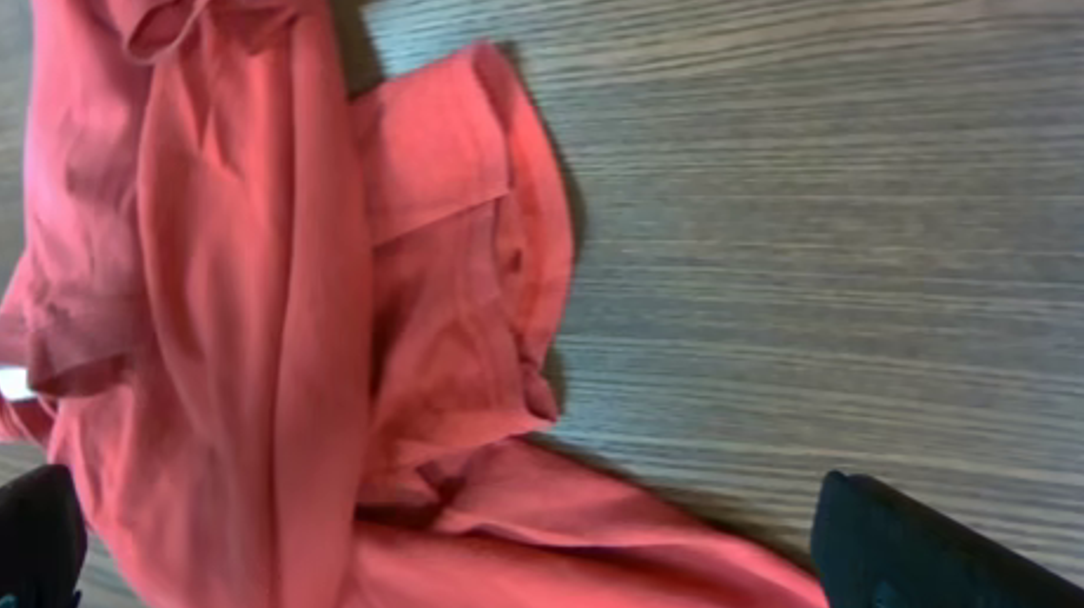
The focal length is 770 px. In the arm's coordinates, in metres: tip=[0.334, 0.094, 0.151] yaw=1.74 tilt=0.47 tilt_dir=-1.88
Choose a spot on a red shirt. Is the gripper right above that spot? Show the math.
Red shirt: pixel (279, 314)
Where the gripper would land: (678, 236)
Gap right in the image ~ -0.130 m
Gap up in the image ~ -0.035 m
Image right, in the arm's axes = (cos(yaw), sin(yaw)) = (cos(1.74), sin(1.74)) = (-0.168, 0.986)
Image up, in the arm's axes = (-sin(yaw), cos(yaw)) = (-0.986, -0.168)
Move = gap right * image right + gap up * image up = -0.130 * (-0.168, 0.986) + (-0.035) * (-0.986, -0.168) = (0.056, -0.122) m
Goal = tip + move = (0.334, 0.094) + (0.056, -0.122) = (0.390, -0.028) m
Distance to move = sqrt(0.056**2 + (-0.122)**2) = 0.134 m
Lined up (within 0.02 m)? 0.134 >= 0.02, so no
